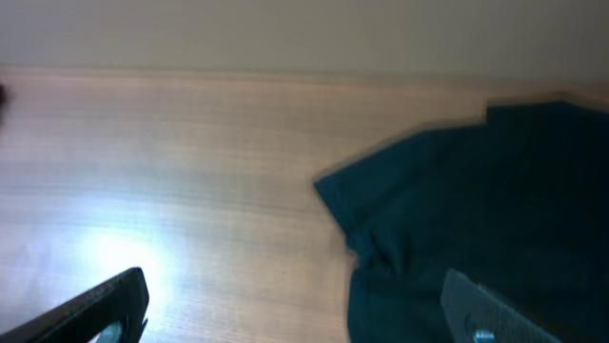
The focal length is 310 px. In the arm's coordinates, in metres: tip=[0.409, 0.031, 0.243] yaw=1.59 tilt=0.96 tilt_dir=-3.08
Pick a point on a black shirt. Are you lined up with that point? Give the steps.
Black shirt: at (476, 191)
Spot straight below the gripper: (315, 331)
Offset right in the picture ≈ 0.190 m
Offset up in the picture ≈ 0.144 m
Picture right, in the arm's axes = (cos(yaw), sin(yaw)) = (cos(1.59), sin(1.59)) = (-0.019, 1.000)
Picture up, in the arm's axes = (-sin(yaw), cos(yaw)) = (-1.000, -0.019)
Move = offset right * picture right + offset up * picture up = 0.190 * (-0.019, 1.000) + 0.144 * (-1.000, -0.019) = (-0.148, 0.187) m
Target = tip + move = (0.409, 0.031) + (-0.148, 0.187) = (0.261, 0.218) m
Length of the move = sqrt((-0.148)^2 + 0.187^2) = 0.238 m
Lined up (within 0.02 m)? 0.238 >= 0.02, so no
